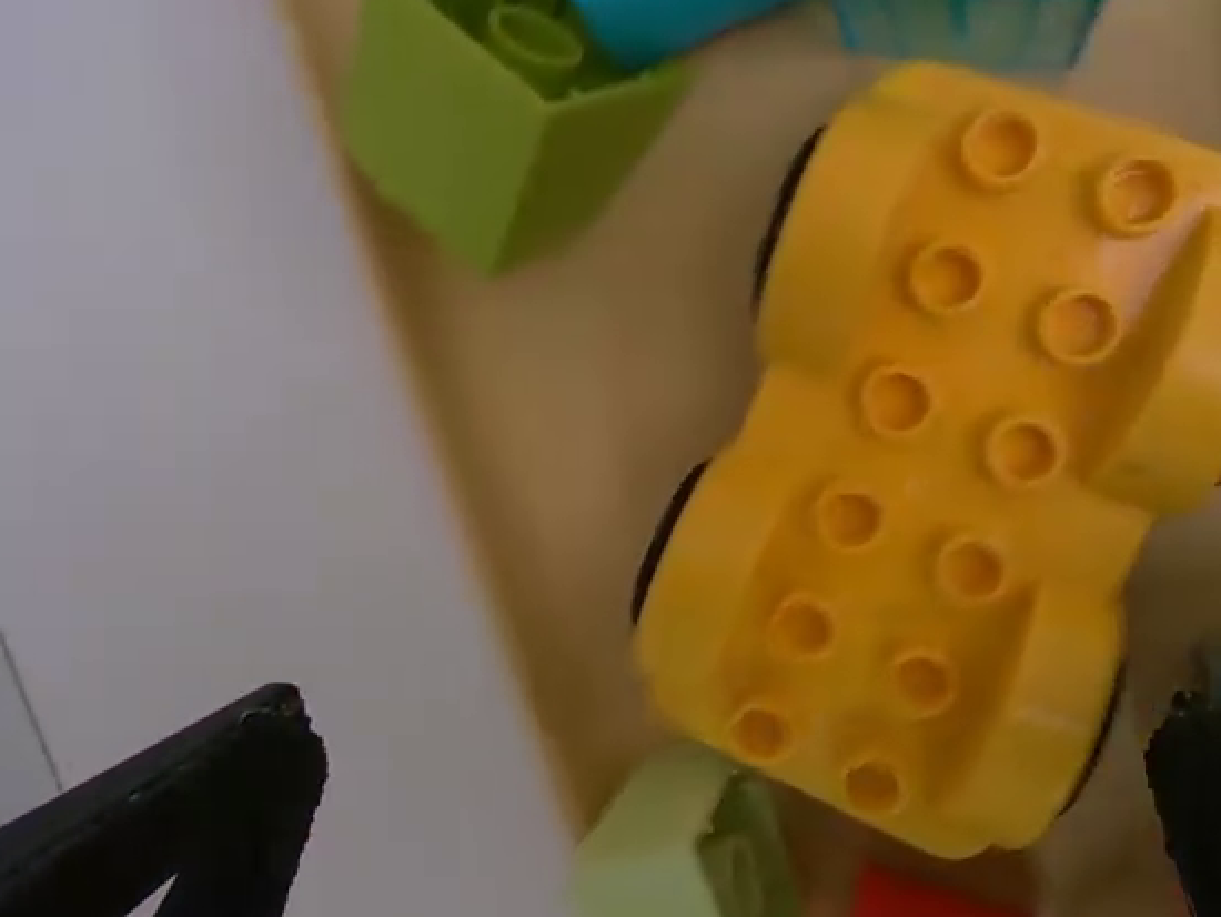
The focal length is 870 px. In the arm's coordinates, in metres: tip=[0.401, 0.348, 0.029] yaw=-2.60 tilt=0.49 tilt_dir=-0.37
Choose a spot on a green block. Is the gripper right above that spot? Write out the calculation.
Green block: pixel (489, 121)
Where the gripper would land: (784, 666)
Gap right in the image ≈ -0.038 m
Gap up in the image ≈ 0.073 m
Image right, in the arm's axes = (cos(yaw), sin(yaw)) = (cos(-2.60), sin(-2.60)) = (-0.857, -0.516)
Image up, in the arm's axes = (-sin(yaw), cos(yaw)) = (0.516, -0.857)
Move = gap right × image right + gap up × image up = -0.038 × (-0.857, -0.516) + 0.073 × (0.516, -0.857) = (0.070, -0.043) m
New position = tip + move = (0.401, 0.348) + (0.070, -0.043) = (0.471, 0.305) m
Length of the move = √(0.070² + (-0.043)²) = 0.082 m
Lined up (within 0.02 m)? 0.082 ≥ 0.02, so no
